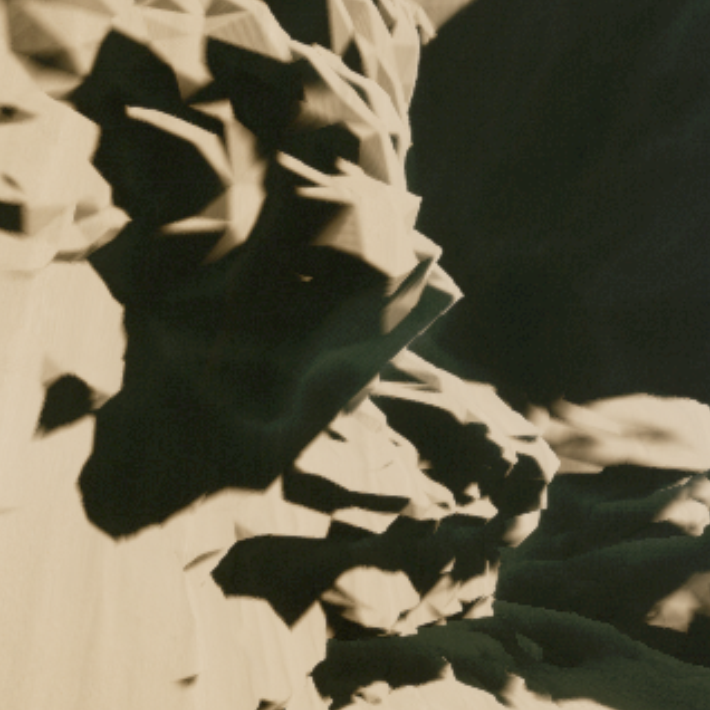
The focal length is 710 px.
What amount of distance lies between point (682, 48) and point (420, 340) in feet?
44.9

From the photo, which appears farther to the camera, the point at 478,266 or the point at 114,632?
the point at 478,266

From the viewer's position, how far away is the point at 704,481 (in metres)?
30.4

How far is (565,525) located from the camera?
92.2 feet

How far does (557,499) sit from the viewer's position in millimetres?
27523

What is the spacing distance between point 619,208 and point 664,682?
66.1 feet

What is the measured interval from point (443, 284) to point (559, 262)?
14128mm

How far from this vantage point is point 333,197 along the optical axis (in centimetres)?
1098

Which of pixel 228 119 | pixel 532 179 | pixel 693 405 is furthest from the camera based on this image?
pixel 693 405

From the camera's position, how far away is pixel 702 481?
3031 cm

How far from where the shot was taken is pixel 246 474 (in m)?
13.9

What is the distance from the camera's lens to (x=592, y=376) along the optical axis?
89.6 ft

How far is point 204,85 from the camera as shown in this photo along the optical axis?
400 inches

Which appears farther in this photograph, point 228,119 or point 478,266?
point 478,266

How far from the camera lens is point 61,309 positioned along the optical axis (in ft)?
28.8

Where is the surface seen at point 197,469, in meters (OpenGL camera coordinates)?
(-2.80, -1.91, -12.69)

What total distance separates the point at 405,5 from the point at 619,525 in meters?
21.2

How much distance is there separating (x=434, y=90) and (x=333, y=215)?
11775mm

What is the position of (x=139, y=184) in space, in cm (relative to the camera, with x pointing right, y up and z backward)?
(-325, 257, -1014)

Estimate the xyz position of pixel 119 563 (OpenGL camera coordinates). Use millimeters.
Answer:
(-3309, -2803, -10169)

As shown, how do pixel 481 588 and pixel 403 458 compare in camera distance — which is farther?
pixel 481 588

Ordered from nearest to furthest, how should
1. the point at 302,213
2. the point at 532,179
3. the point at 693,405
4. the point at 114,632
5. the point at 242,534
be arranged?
the point at 114,632 → the point at 302,213 → the point at 242,534 → the point at 532,179 → the point at 693,405

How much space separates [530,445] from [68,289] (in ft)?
51.4
